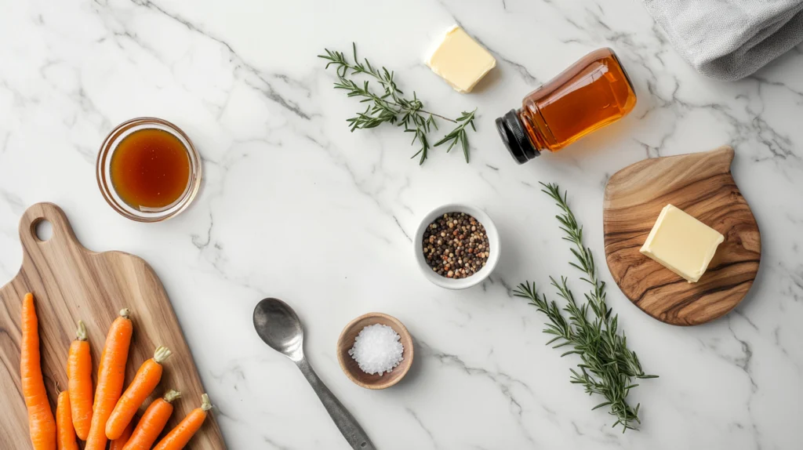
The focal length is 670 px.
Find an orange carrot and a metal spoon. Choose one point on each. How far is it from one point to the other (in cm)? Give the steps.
Orange carrot: pixel (79, 382), depth ~ 55.4 cm
Metal spoon: pixel (292, 348), depth ~ 56.2 cm
Difference in the image plane ~ 17.6 cm
Depth difference = 56.2 - 55.4 = 0.8 cm
Distance = sqrt(difference in the image plane**2 + depth difference**2) = sqrt(17.6**2 + 0.8**2) = 17.6 cm
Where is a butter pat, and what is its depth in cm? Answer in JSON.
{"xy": [681, 243], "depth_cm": 51.3}
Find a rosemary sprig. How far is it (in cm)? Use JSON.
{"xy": [586, 330], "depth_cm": 53.8}
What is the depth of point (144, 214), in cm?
55.7
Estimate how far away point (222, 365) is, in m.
0.572
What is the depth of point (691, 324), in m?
0.537
